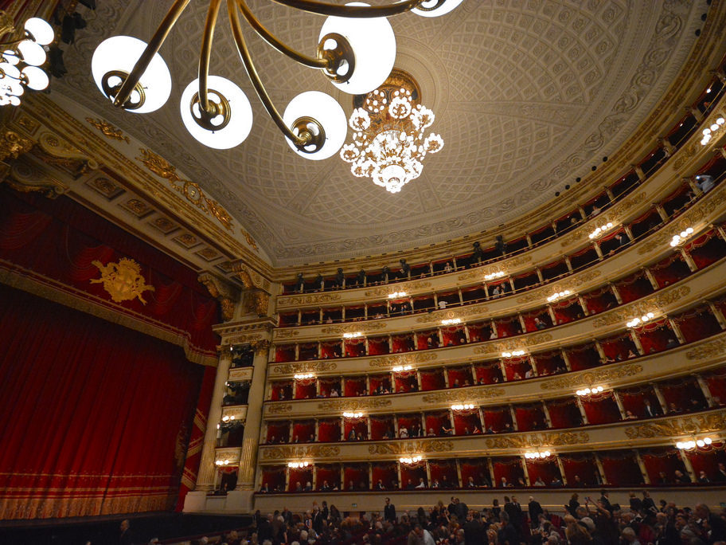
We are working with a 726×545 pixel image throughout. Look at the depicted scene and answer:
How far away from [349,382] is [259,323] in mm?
4256

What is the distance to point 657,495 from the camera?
8399mm

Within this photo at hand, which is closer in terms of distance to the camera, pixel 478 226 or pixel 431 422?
pixel 431 422

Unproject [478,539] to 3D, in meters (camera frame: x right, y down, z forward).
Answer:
(1.55, 3.60, 5.19)

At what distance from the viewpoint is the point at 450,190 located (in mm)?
14125

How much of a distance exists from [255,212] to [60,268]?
21.2 ft

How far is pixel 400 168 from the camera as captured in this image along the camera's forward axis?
9148mm

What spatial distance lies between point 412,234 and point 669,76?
903cm

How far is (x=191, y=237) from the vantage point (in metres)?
12.9

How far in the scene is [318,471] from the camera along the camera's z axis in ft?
42.0

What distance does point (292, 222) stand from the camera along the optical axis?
603 inches

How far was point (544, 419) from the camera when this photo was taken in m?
11.4

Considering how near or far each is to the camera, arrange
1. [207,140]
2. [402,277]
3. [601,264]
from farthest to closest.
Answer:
1. [402,277]
2. [601,264]
3. [207,140]

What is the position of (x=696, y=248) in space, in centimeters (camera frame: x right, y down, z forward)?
(840, -61, 968)

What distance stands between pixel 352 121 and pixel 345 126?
6.88 metres

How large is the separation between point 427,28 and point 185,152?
813 cm

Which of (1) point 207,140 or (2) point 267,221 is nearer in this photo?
(1) point 207,140

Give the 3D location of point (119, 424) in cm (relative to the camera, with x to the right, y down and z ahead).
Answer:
(-719, 448, 1138)

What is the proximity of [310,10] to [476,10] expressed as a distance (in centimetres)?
973

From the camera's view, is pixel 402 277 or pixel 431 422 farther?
pixel 402 277

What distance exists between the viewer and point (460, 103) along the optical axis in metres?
11.8

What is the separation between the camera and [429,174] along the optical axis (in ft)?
44.9

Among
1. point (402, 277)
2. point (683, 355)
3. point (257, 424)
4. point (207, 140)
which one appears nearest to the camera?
point (207, 140)
